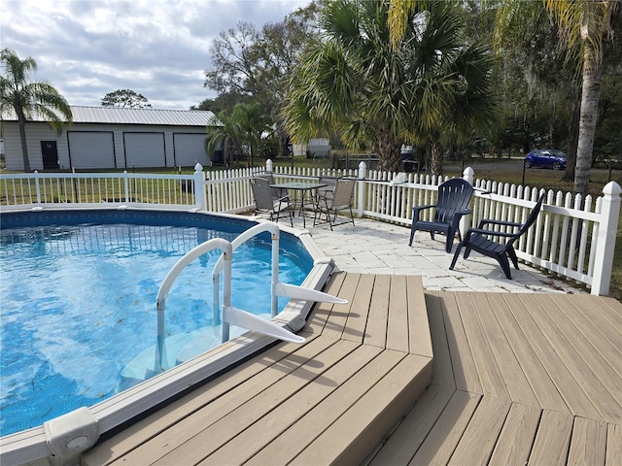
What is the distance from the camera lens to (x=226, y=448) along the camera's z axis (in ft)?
5.48

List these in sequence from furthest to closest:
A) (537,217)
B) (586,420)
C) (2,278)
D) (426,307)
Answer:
(2,278), (537,217), (426,307), (586,420)

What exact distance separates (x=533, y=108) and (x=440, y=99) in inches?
554

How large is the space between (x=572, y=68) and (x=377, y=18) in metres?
7.28

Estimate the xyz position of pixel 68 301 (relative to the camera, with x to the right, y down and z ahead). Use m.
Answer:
(-2.91, 0.82, 5.05)

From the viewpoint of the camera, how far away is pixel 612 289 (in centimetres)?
441

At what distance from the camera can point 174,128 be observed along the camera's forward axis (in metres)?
23.2

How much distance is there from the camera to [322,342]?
264 centimetres

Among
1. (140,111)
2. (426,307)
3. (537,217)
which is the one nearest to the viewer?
(426,307)

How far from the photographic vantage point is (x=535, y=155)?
875 inches

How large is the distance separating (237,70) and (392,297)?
30265mm

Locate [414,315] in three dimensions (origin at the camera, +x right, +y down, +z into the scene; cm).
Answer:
(76, 60, 307)

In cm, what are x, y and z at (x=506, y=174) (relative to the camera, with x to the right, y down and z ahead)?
(872, -262, 1872)

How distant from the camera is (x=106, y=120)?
69.9ft

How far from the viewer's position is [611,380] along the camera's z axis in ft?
7.89

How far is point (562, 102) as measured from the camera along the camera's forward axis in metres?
16.0

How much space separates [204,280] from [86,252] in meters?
2.65

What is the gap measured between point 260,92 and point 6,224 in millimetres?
23481

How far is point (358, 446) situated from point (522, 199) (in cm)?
449

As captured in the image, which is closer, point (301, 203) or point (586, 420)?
point (586, 420)

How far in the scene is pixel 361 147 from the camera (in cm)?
1026

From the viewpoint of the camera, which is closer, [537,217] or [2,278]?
[537,217]

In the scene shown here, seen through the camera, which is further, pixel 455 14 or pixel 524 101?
pixel 524 101
